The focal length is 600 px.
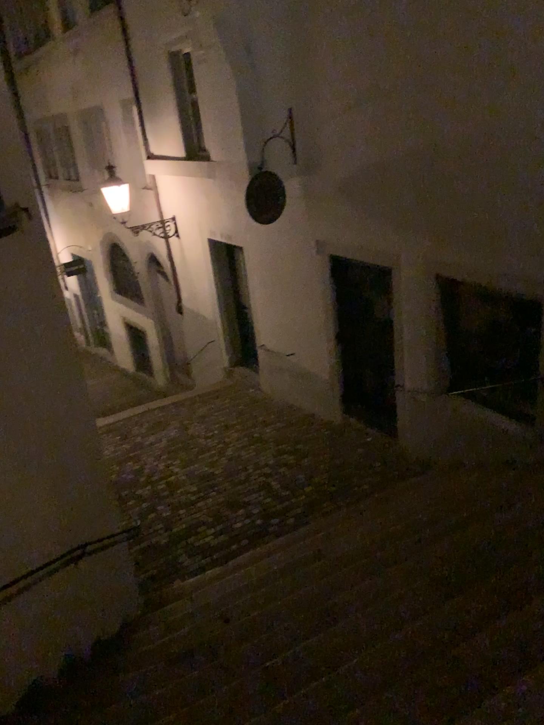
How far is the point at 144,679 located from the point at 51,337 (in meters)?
2.03

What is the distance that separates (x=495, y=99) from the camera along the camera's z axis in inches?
171

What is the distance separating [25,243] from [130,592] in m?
2.69

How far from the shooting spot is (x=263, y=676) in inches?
111

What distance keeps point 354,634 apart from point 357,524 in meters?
2.01

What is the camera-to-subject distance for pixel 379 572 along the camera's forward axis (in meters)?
3.70

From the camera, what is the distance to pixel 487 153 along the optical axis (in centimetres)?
462

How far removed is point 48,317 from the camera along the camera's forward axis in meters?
3.60

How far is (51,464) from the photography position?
3617 millimetres

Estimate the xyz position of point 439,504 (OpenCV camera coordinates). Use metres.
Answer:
(1.33, 1.18, 4.74)

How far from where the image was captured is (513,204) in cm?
466

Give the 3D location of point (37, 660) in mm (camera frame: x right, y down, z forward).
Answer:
(-1325, 1730, 3393)

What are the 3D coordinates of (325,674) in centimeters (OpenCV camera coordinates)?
(24, 140, 262)

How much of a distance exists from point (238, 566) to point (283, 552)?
39 cm

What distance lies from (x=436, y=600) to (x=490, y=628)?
55 centimetres

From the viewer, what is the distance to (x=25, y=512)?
11.1 feet

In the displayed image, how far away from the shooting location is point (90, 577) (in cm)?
400
